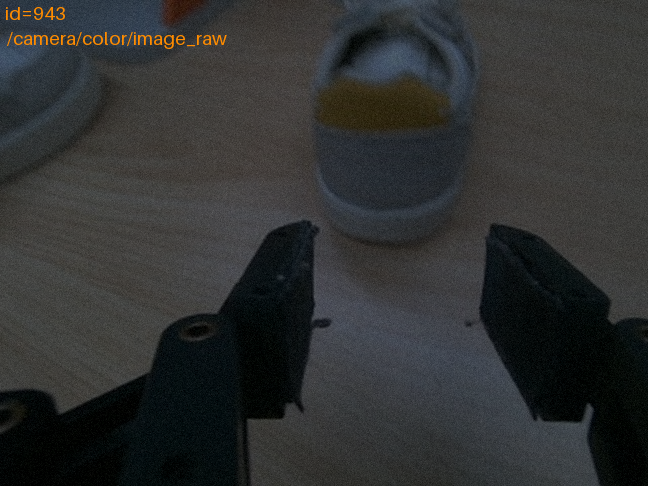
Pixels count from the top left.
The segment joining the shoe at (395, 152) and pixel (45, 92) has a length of 18 cm.
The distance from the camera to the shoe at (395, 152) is 14 cm.
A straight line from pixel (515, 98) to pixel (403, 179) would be 12 cm long.
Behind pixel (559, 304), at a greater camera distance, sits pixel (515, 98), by 16 cm.
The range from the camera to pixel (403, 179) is 15 cm.
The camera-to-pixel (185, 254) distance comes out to 19 cm.
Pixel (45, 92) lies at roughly 22 cm from the camera.
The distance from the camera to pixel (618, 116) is 21 cm.
